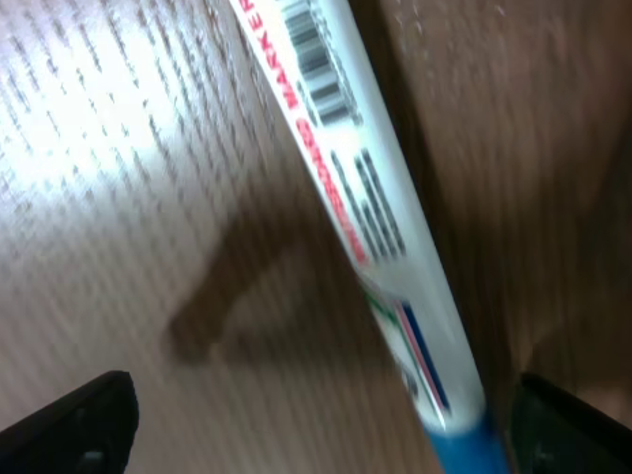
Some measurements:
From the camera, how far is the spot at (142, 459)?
It's roughly 12.3 cm from the lens.

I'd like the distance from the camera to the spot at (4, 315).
Close to 10.5 cm.

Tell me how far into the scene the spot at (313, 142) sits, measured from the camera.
Looks like 6.8 cm.

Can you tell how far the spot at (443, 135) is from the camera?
It's 7.9 cm away.

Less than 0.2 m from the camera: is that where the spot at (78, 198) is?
yep

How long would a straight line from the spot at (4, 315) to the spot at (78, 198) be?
That's roughly 4.0 cm.

